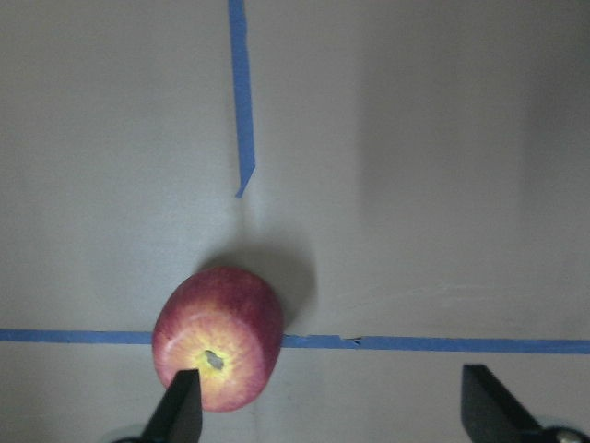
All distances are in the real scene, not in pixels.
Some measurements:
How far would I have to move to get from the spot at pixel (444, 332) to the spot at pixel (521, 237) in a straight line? 7.5 cm
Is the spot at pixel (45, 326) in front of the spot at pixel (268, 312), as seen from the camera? No
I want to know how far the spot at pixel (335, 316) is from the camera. 27.8 cm
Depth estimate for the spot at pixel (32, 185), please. 27.7 cm
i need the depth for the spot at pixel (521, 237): 25.2 cm
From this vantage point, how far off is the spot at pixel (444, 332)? 27.3 cm
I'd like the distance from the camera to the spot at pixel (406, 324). 27.4 cm
